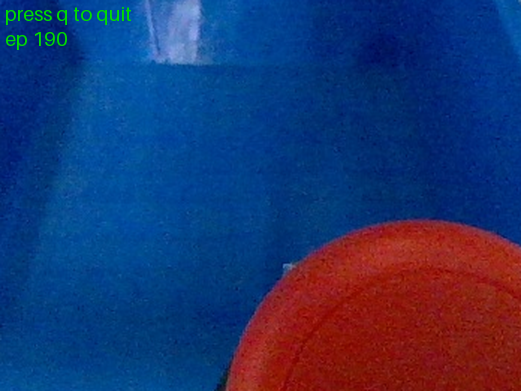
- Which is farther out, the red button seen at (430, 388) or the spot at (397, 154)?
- The spot at (397, 154).
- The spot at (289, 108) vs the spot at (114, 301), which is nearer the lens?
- The spot at (114, 301).
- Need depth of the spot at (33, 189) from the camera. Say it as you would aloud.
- Nineteen inches.
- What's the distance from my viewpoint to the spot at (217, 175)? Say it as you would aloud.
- Twenty inches.
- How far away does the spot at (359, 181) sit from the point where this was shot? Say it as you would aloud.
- Nineteen inches.
